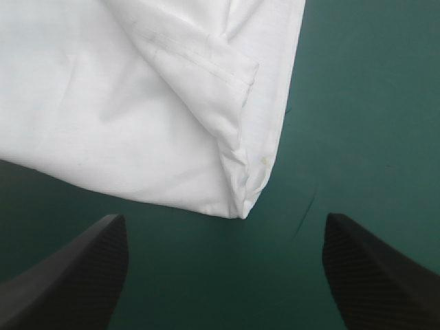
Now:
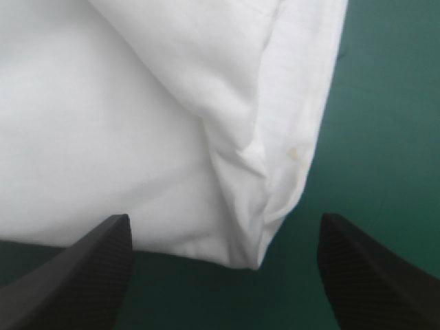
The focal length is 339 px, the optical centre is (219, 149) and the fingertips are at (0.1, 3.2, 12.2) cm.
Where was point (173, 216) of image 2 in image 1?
[200, 190]
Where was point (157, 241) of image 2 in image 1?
[192, 203]
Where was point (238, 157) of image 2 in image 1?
[232, 154]
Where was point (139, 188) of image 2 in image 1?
[185, 173]
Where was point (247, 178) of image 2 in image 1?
[237, 165]
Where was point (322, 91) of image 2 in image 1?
[278, 128]
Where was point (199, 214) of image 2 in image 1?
[214, 190]
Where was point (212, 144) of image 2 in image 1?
[222, 152]
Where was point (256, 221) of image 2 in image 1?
[242, 189]
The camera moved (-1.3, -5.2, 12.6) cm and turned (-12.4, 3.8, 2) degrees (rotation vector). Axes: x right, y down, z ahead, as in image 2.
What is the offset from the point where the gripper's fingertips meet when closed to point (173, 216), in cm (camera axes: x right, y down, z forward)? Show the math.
Same point in image 1: (200, 190)
Lens distortion: small
With the camera's turn undone = (200, 190) rotated by (12.4, -3.8, -2) degrees = (177, 117)
Parallax in y = 117 - 216 = -99 px
Pixels from centre = 117 - 149 = -32 px
Depth = (focal length × move down - pixels from centre × move ahead) / parallax = (339 × (-5.2) - (-32) × 12.6) / (-99) = (-1762.8 - (-403.2)) / (-99) = -1359.6 / (-99) = 13.7 cm
Right of the camera = (x - centre x) × depth / focal length = (173 - 219) × 13.7 / 339 = -1.9 cm
Down from the camera = (y - centre y) × depth / focal length = (216 - 149) × 13.7 / 339 = 2.7 cm
From the fingertips = (right, down, depth) - fingertips = (-1.9, 2.7, 13.7) - (0.1, 3.2, 12.2) = (-2.0, -0.5, 1.5) cm
Between the fingers? no
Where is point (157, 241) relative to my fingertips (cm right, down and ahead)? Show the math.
Same point in image 1: (192, 203)
Lens distortion: small
With the camera's turn undone = (192, 203) rotated by (12.4, -3.8, -2) degrees = (170, 131)
Parallax in y = 131 - 241 = -110 px
Pixels from centre = 131 - 149 = -18 px
Depth = (focal length × move down - pixels from centre × move ahead) / parallax = (339 × (-5.2) - (-18) × 12.6) / (-110) = (-1762.8 - (-226.8)) / (-110) = -1536 / (-110) = 14.0 cm
Right of the camera = (x - centre x) × depth / focal length = (157 - 219) × 14.0 / 339 = -2.6 cm
Down from the camera = (y - centre y) × depth / focal length = (241 - 149) × 14.0 / 339 = 3.8 cm
From the fingertips = (right, down, depth) - fingertips = (-2.6, 3.8, 14.0) - (0.1, 3.2, 12.2) = (-2.7, 0.6, 1.8) cm
Between the fingers? maybe
